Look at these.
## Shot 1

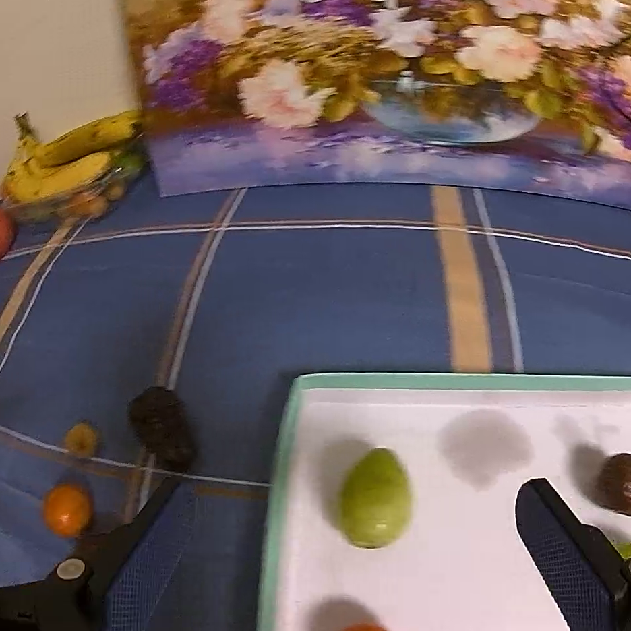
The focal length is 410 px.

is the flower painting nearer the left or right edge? right
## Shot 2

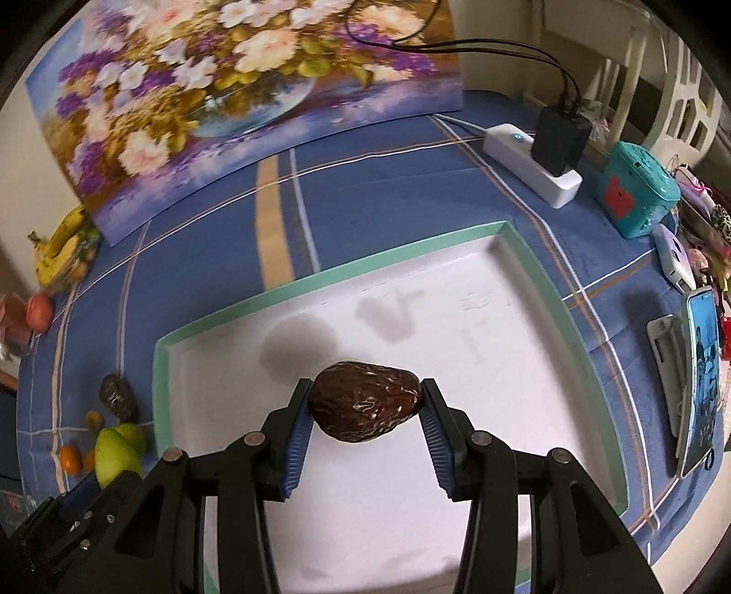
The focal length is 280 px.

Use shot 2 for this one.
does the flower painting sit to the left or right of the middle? left
